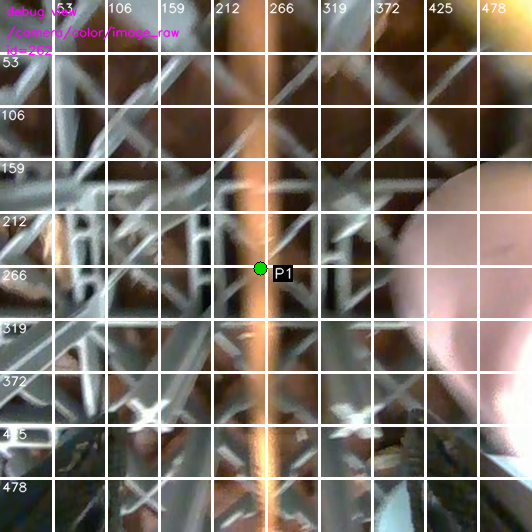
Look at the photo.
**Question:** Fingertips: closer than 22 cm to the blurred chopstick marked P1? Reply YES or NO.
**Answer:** YES

